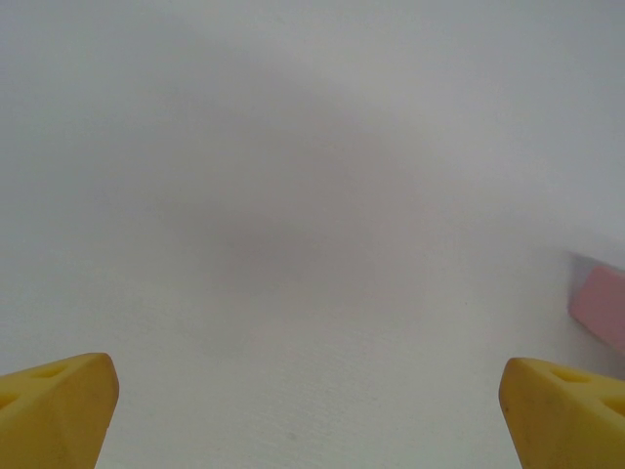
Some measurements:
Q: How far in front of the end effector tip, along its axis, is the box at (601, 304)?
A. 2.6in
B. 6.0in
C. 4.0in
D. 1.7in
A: B
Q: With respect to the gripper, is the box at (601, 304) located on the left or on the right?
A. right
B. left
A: A
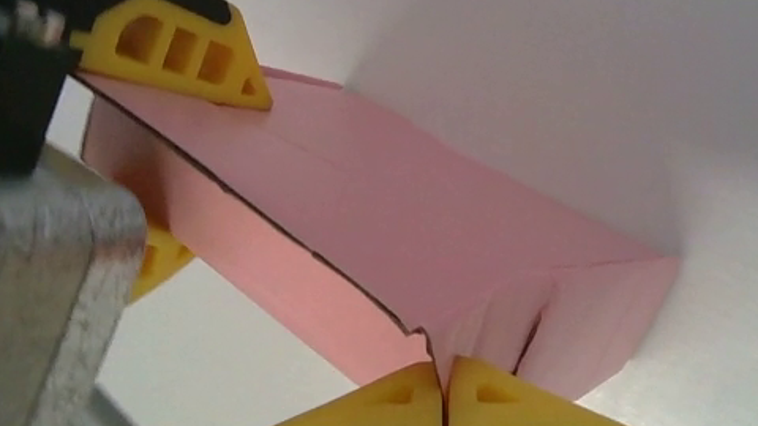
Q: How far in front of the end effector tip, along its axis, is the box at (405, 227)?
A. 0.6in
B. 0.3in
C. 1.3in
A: C
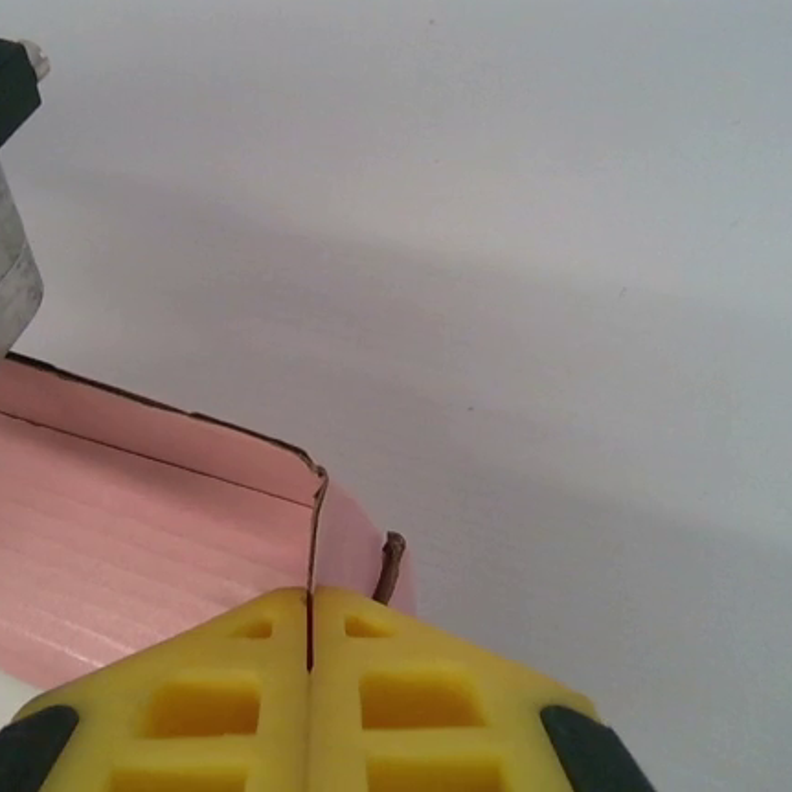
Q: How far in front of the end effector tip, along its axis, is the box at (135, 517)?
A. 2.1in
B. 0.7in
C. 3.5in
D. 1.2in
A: D
